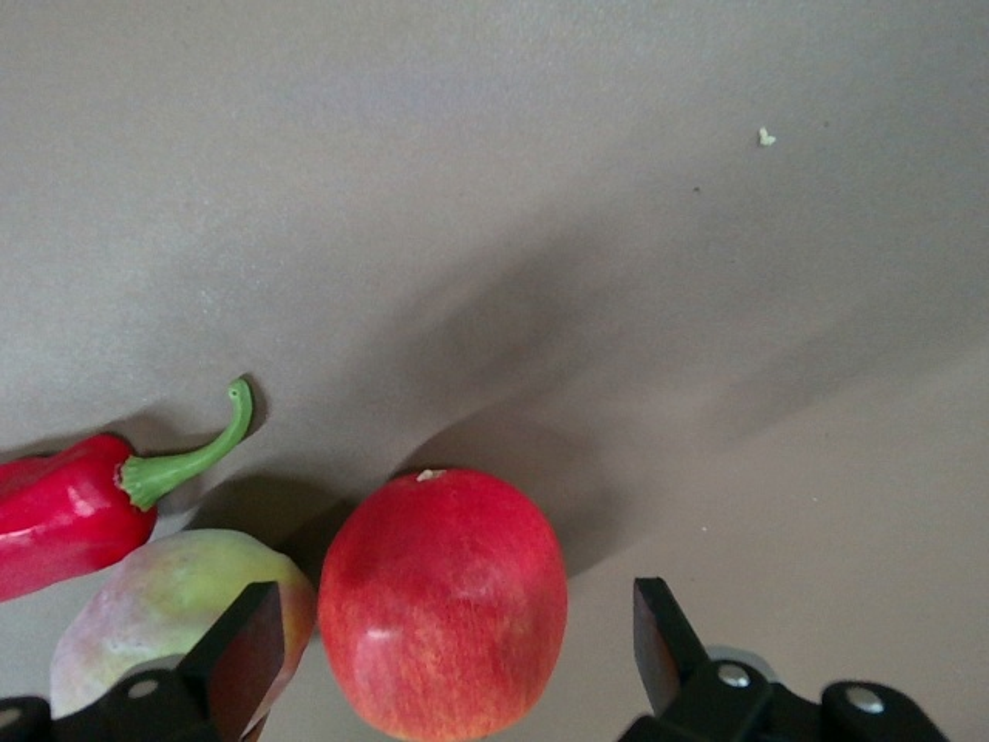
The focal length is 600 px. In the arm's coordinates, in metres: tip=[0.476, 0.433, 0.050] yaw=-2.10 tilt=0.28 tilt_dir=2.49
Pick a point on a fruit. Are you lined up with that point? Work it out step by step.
Fruit: pixel (444, 580)
Spot straight below the gripper: (458, 591)
Gap right in the image ~ -0.003 m
Gap up in the image ~ 0.010 m
Image right, in the arm's axes = (cos(yaw), sin(yaw)) = (cos(-2.10), sin(-2.10)) = (-0.505, -0.863)
Image up, in the arm's axes = (-sin(yaw), cos(yaw)) = (0.863, -0.505)
Move = gap right * image right + gap up * image up = -0.003 * (-0.505, -0.863) + 0.010 * (0.863, -0.505) = (0.010, -0.002) m
Goal = tip + move = (0.476, 0.433) + (0.010, -0.002) = (0.486, 0.431) m
Distance to move = sqrt(0.010**2 + (-0.002)**2) = 0.010 m
Lined up (within 0.02 m)? 0.010 < 0.02, so yes
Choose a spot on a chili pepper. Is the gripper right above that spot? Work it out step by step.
Chili pepper: pixel (78, 506)
Spot straight below the gripper: (458, 591)
Gap right in the image ~ -0.119 m
Gap up in the image ~ 0.011 m
Image right, in the arm's axes = (cos(yaw), sin(yaw)) = (cos(-2.10), sin(-2.10)) = (-0.505, -0.863)
Image up, in the arm's axes = (-sin(yaw), cos(yaw)) = (0.863, -0.505)
Move = gap right * image right + gap up * image up = -0.119 * (-0.505, -0.863) + 0.011 * (0.863, -0.505) = (0.070, 0.097) m
Goal = tip + move = (0.476, 0.433) + (0.070, 0.097) = (0.546, 0.530) m
Distance to move = sqrt(0.070**2 + 0.097**2) = 0.120 m
Lined up (within 0.02 m)? 0.120 >= 0.02, so no
